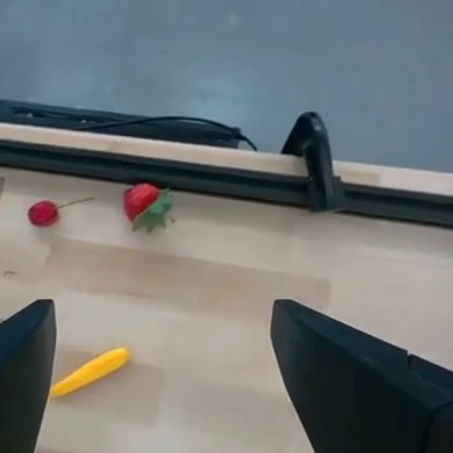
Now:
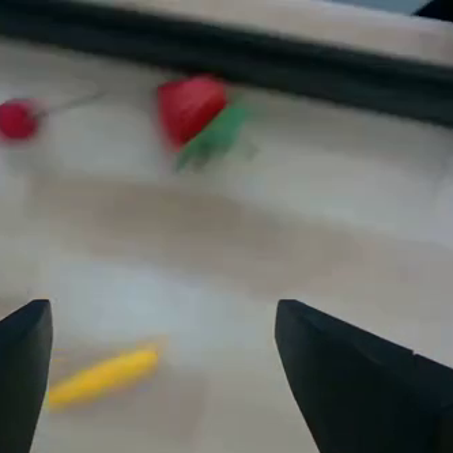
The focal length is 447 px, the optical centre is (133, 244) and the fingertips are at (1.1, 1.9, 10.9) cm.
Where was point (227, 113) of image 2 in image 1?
[159, 201]
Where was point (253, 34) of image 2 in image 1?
[172, 162]
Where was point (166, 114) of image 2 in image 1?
[126, 205]
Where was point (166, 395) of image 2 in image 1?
[136, 386]
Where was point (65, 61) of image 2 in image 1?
[72, 182]
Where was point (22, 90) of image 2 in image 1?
[48, 197]
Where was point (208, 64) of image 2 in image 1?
[150, 179]
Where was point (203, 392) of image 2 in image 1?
[161, 382]
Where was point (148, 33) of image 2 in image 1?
[117, 164]
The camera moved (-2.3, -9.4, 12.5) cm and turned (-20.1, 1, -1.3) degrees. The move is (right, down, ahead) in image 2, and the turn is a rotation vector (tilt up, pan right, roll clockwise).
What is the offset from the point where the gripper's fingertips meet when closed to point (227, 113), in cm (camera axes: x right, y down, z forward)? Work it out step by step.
Match in image 1: (159, 201)
Lens distortion: small
Without the rotation = (159, 201) rotated by (20.1, -1, 1.3) degrees = (156, 31)
Parallax in y = 31 - 113 = -82 px
Pixels from centre = 31 - 244 = -213 px
Depth = (focal length * move down - pixels from centre * move ahead) / parallax = (447 * (-9.4) - (-213) * 12.5) / (-82) = (-4201.8 - (-2662.5)) / (-82) = -1539.3 / (-82) = 18.8 cm
Right of the camera = (x - centre x) * depth / focal length = (227 - 133) * 18.8 / 447 = 4.0 cm
Down from the camera = (y - centre y) * depth / focal length = (113 - 244) * 18.8 / 447 = -5.5 cm
From the fingertips = (right, down, depth) - fingertips = (4.0, -5.5, 18.8) - (1.1, 1.9, 10.9) = (2.9, -7.4, 7.9) cm
If I closed now, would that point be between the fingertips? no
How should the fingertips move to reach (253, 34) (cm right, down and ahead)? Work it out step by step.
Match in image 1: (172, 162)
Lens distortion: small
Without the rotation = (172, 162) rotated by (20.1, -1, 1.3) degrees = (173, -18)
Parallax in x = 173 - 253 = -80 px
Pixels from centre = 173 - 133 = 40 px
Depth = (focal length * move right - pixels from centre * move ahead) / parallax = (447 * (-2.3) - 40 * 12.5) / (-80) = (-1028.1 - 500) / (-80) = -1528.1 / (-80) = 19.1 cm
Right of the camera = (x - centre x) * depth / focal length = (253 - 133) * 19.1 / 447 = 5.1 cm
Down from the camera = (y - centre y) * depth / focal length = (34 - 244) * 19.1 / 447 = -9.0 cm
From the fingertips = (right, down, depth) - fingertips = (5.1, -9.0, 19.1) - (1.1, 1.9, 10.9) = (4.0, -10.9, 8.2) cm
If I closed now, would that point be between the fingertips? no
